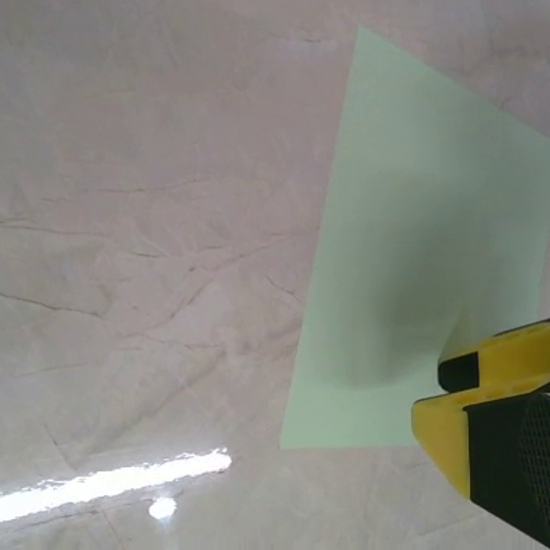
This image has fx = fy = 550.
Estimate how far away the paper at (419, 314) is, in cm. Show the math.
Physical size ≈ 19.0 cm
Edge pixels: (395, 445), (463, 88)
Size in the image = √((463 - 395)² + (445 - 88)²) = 363 px
Depth = focal length · physical size / size in the image = 550 · 19.0 / 363 = 28.8 cm
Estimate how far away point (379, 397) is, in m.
0.266
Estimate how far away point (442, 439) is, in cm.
21.9
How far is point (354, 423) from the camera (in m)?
0.257
